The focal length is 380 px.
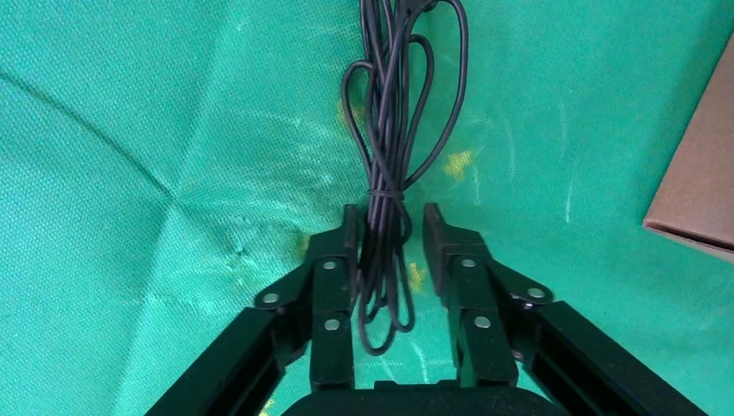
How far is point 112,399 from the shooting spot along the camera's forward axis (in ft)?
0.530

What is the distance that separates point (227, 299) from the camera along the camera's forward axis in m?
0.163

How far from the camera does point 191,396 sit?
0.068 m

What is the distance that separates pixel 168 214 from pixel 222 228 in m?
0.021

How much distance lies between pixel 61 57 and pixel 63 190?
0.152 ft

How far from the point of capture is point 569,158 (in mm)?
193

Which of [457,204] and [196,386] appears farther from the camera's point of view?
[457,204]

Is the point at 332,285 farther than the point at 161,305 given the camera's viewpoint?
No

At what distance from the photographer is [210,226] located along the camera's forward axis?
0.507 feet

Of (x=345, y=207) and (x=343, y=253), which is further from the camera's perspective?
(x=345, y=207)

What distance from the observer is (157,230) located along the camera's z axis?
0.491 feet

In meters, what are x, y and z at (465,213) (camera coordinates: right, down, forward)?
(0.047, 0.001, 0.185)

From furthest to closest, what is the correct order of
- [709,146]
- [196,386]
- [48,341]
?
[709,146], [48,341], [196,386]

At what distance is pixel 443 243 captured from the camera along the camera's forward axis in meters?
0.119

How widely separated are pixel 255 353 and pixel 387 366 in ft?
0.415

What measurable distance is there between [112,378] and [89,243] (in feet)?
0.198

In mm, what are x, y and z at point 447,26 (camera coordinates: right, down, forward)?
(33, -80, 161)

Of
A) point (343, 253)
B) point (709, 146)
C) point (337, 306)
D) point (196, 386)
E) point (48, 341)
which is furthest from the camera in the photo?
point (709, 146)

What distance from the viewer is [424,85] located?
0.533ft

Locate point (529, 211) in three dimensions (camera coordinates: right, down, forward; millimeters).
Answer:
(83, -1, 194)

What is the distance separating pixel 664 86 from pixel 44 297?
0.999ft

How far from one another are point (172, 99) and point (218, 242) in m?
0.058

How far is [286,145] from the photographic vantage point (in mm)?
155
